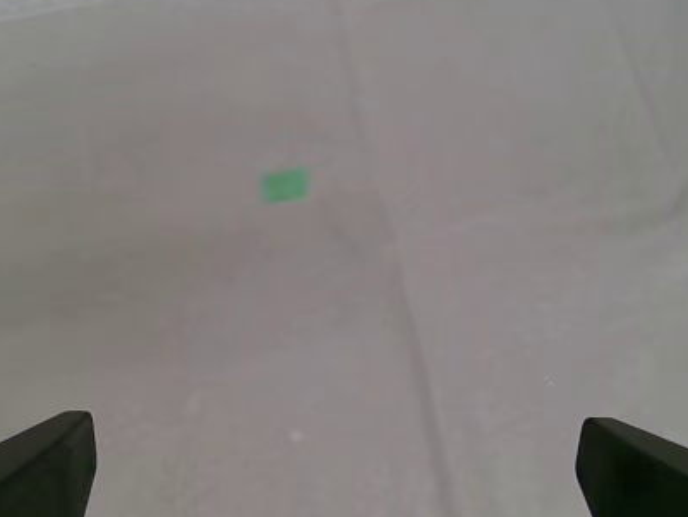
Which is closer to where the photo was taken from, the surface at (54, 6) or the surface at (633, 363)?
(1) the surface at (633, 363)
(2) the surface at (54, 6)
(1)

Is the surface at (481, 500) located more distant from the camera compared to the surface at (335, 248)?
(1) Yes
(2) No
(2)

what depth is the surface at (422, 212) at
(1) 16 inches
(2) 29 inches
(1)

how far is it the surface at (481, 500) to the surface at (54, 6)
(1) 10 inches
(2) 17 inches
(2)

